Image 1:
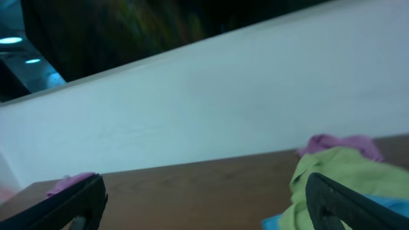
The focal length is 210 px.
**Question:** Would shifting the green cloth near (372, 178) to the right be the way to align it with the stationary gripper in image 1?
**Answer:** No.

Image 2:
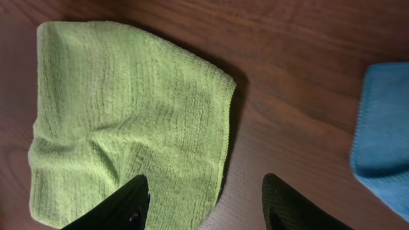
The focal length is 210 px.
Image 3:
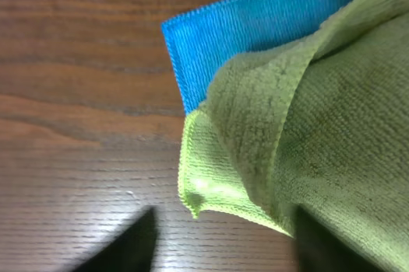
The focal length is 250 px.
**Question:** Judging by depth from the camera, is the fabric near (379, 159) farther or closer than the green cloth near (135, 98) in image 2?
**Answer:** Closer.

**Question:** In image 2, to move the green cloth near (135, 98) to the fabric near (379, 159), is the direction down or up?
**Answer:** Down.

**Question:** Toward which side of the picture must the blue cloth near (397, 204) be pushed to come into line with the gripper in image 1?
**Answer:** Left.

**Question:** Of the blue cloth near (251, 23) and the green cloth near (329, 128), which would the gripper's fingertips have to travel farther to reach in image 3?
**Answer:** The blue cloth.

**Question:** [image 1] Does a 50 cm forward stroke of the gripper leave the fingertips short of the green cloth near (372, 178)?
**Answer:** No.

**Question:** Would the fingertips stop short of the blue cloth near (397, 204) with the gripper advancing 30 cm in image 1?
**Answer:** No.

